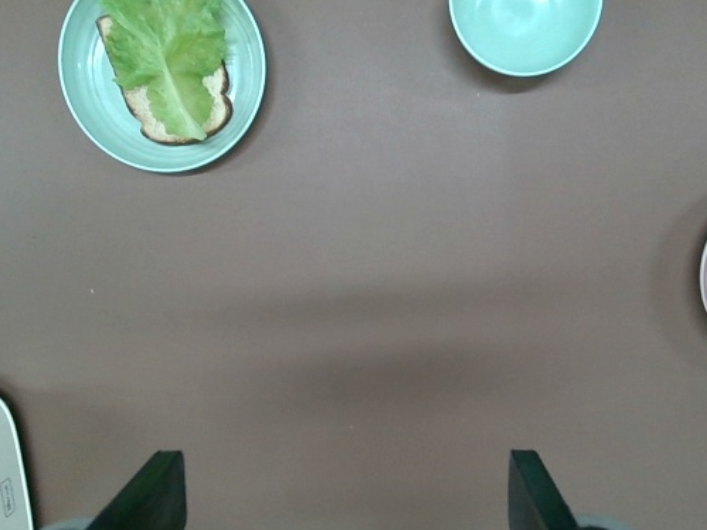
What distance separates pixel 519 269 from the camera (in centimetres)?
55.2

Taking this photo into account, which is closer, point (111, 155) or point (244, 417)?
point (111, 155)

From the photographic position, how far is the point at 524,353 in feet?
1.850

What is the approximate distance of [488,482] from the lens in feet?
1.927

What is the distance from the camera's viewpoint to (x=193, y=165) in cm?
54.3

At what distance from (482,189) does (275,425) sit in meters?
0.331

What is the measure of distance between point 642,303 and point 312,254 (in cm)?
34.3

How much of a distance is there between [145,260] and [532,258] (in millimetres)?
398

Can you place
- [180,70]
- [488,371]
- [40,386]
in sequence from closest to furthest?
1. [180,70]
2. [488,371]
3. [40,386]

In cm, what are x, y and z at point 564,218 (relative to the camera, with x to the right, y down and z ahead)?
(21.3, -4.6, 54.2)

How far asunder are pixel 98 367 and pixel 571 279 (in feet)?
1.662

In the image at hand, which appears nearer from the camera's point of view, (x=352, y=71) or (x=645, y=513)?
(x=352, y=71)

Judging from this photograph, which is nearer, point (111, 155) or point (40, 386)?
point (111, 155)

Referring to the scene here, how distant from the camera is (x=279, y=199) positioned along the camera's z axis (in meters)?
0.560

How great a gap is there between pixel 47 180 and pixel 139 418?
0.878 feet

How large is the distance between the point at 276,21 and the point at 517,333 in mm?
395

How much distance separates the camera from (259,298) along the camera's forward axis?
57.6cm

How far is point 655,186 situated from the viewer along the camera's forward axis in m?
0.530

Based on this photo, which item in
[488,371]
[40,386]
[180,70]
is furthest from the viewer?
[40,386]

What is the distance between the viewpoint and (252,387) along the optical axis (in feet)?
1.940

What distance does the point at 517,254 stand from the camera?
550mm

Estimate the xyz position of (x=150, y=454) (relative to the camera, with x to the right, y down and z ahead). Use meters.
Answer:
(-0.220, 0.206, 0.611)

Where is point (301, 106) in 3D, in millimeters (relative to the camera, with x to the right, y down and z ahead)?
(-51, -157, 545)
